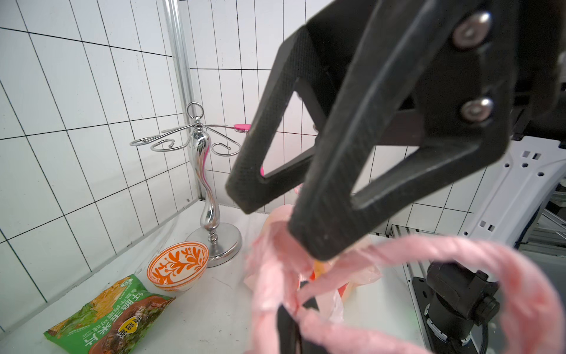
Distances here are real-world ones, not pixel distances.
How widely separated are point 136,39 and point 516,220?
84.2cm

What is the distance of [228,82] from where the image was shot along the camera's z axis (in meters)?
0.630

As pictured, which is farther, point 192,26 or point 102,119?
point 192,26

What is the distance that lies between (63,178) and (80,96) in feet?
0.546

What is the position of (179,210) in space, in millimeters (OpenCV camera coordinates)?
(-407, 109, 712)

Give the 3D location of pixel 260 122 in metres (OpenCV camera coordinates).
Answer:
(-0.013, -0.021, 0.081)

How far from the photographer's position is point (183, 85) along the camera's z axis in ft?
2.115

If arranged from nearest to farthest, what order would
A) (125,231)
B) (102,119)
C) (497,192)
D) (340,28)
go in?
(340,28)
(497,192)
(102,119)
(125,231)

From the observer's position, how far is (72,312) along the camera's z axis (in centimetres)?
37.0

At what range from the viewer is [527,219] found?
0.869 ft

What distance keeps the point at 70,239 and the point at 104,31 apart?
441mm

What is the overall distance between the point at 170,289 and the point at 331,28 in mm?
464

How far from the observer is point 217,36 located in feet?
1.936

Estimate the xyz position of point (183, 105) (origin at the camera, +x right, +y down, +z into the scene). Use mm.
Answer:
(-366, -228, 665)

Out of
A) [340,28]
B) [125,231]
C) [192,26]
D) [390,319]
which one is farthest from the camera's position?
[192,26]

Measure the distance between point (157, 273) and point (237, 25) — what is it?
624 mm

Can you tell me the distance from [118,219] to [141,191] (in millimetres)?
84

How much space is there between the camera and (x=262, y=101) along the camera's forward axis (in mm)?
85

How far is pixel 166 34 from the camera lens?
0.583m

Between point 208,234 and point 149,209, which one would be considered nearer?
point 208,234

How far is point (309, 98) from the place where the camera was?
0.331ft

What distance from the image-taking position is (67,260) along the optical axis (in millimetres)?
440

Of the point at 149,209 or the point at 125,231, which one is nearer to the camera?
the point at 125,231
